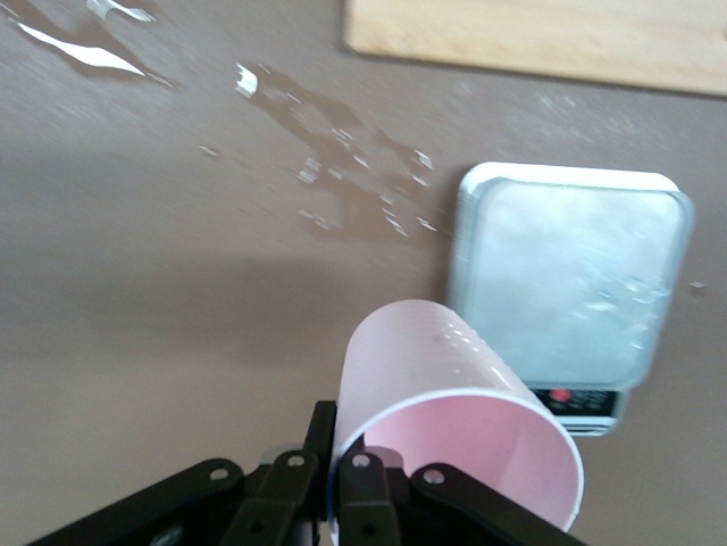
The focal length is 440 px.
The distance from the camera to the surface at (277, 457) is 12 centimetres.
The distance from the camera to the surface at (667, 486) is 40 centimetres.
The distance from the camera to the surface at (477, 267) is 28 centimetres.
The distance from the camera to the surface at (414, 160) is 30 centimetres.
The distance from the camera to the surface at (98, 487) is 37 centimetres.
The distance from the camera to the surface at (698, 146) is 30 centimetres.
